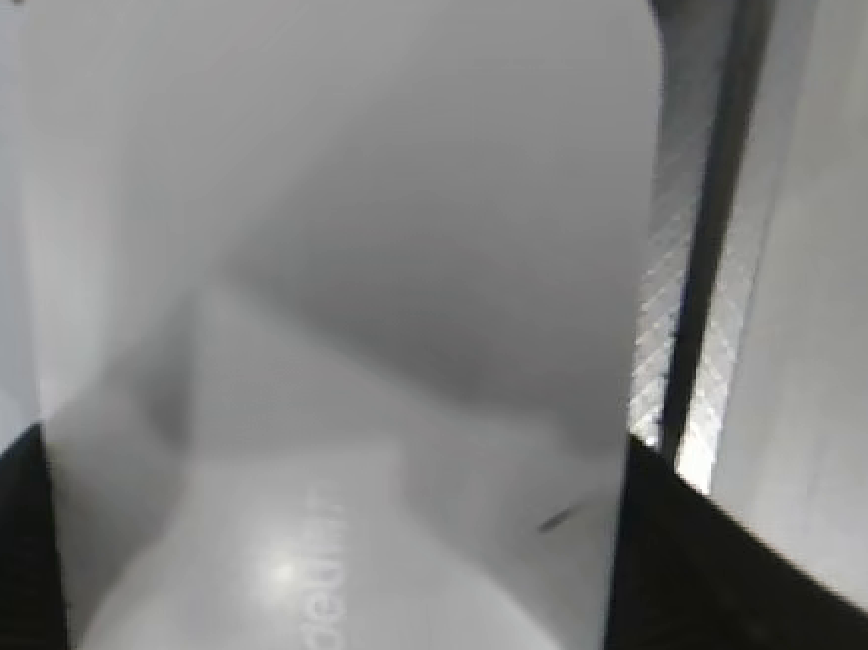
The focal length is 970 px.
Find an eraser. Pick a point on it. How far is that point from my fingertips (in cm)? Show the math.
Where the fingertips would meet: at (326, 482), depth ≈ 12.1 cm
Eraser: at (331, 236), depth ≈ 9.5 cm
Ahead = object depth - fingertip depth = 9.5 - 12.1 = -2.6 cm
Right of the fingertips ≈ 0.1 cm
Down from the fingertips ≈ -3.0 cm
Distance = sqrt(ahead^2 + right^2 + down^2) = sqrt((-2.6)^2 + 0.1^2 + (-3.0)^2) = 4.0 cm
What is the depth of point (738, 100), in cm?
11.7
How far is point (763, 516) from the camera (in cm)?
14.2
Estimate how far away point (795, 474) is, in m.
0.139
